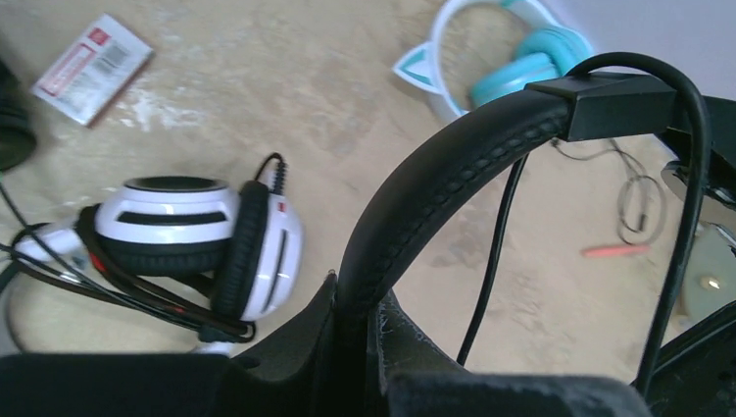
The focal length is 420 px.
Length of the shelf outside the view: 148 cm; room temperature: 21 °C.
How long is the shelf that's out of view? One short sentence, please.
The shelf is 148 cm long.
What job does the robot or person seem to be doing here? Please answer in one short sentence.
It looks like headphones are being picked up or sorted.
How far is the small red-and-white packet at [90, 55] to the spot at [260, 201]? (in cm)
Approx. 16.2 centimeters.
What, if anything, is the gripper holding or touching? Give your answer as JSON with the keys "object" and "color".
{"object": "padded, stitched headband", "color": "black"}
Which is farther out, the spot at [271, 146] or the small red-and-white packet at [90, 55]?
The spot at [271, 146].
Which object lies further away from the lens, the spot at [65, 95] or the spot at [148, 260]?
The spot at [65, 95].
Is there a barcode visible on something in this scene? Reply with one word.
Yes
